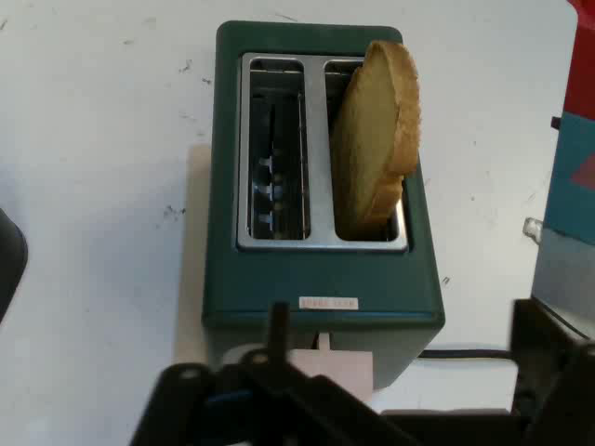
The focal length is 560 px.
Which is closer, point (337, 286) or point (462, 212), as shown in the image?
point (337, 286)

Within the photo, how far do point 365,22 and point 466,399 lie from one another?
1.293ft

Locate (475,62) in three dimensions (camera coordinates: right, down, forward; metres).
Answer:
(0.184, -0.166, 0.587)

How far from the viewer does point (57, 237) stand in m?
0.459

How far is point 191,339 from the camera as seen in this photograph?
428 millimetres

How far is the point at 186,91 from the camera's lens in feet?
1.774

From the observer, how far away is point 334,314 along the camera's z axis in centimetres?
27.9

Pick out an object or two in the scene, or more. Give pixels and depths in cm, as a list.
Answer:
- lever (332, 363): 28.0 cm

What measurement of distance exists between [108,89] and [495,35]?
1.325ft

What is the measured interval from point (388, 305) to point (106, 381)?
0.234 meters

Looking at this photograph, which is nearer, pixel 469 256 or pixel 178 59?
pixel 469 256

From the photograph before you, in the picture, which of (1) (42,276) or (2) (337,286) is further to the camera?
(1) (42,276)

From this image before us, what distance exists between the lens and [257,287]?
0.282 meters

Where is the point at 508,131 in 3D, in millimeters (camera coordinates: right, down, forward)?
(203, -88, 547)

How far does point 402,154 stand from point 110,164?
1.004 ft

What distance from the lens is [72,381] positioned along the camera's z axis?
1.336ft

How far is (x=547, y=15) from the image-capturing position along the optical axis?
63.0 centimetres

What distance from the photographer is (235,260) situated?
0.288m
